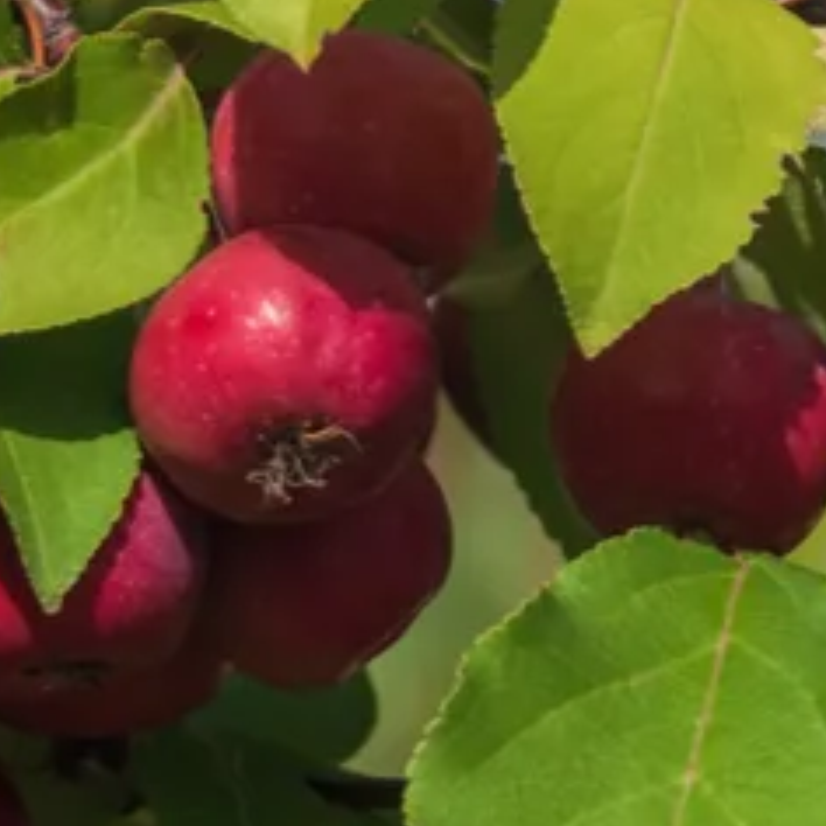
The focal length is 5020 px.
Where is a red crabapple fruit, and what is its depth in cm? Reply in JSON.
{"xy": [285, 376], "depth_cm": 39.6}
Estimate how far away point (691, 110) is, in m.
0.39
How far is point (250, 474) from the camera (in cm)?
40.3
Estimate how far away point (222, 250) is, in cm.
40.7
